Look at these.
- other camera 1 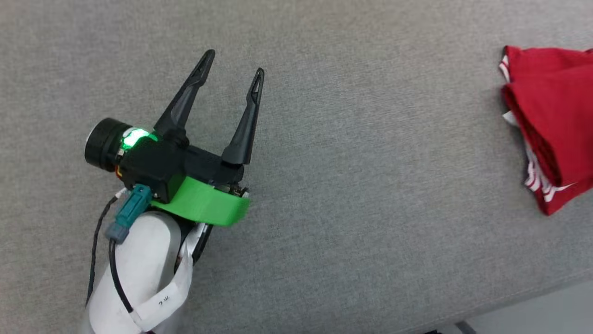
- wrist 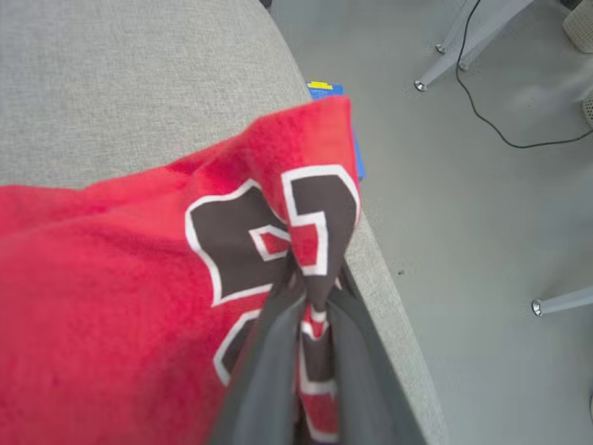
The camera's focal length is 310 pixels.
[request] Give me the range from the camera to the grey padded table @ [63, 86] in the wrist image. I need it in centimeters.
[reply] 17.6
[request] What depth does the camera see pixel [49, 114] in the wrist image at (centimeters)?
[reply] 16.8
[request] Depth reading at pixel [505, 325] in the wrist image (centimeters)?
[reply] 80.2
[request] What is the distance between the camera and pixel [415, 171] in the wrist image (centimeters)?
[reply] 87.1
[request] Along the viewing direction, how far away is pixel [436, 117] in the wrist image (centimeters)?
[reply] 99.9
